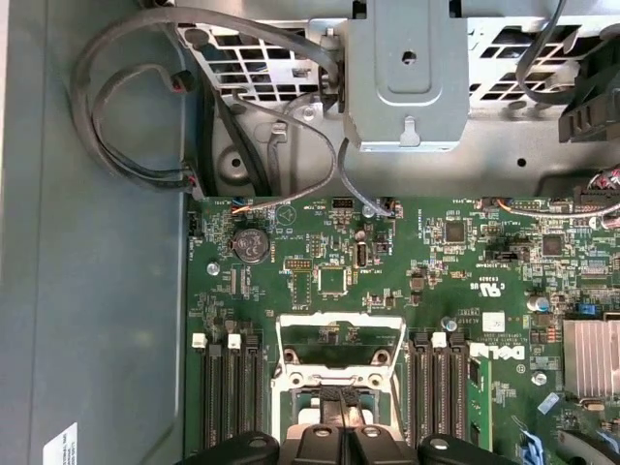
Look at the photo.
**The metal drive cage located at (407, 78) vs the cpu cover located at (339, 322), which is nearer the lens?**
the metal drive cage

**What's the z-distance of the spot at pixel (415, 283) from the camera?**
~22.8cm

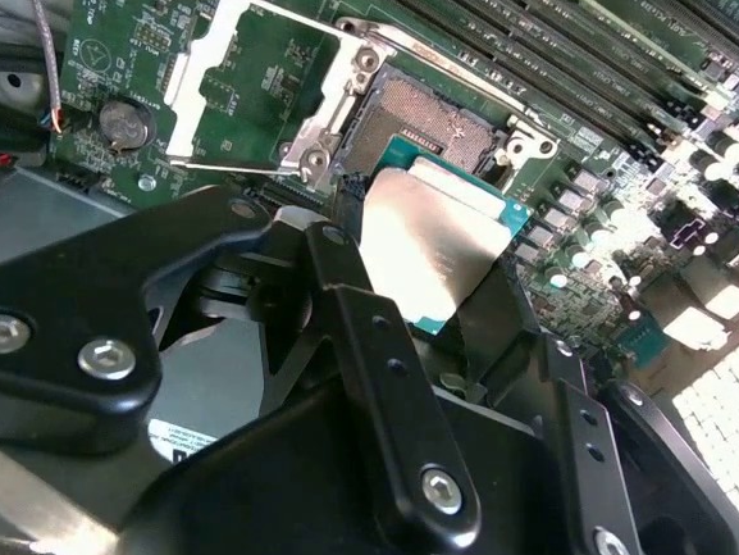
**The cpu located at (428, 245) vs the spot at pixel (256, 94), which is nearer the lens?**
the cpu located at (428, 245)

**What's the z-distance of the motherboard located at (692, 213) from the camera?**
~21.4cm

